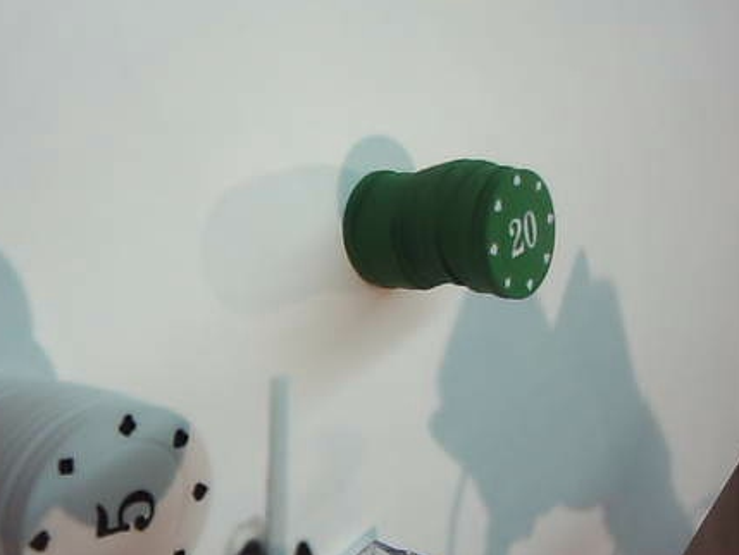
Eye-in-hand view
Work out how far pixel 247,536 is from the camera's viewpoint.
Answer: Around 9.1 in.
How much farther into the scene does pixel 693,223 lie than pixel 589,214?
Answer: Around 4.3 in.
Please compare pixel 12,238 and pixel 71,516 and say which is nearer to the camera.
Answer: Pixel 71,516.
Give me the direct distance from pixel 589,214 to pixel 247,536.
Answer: Around 9.3 in.
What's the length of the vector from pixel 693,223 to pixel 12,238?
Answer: Around 16.9 in.
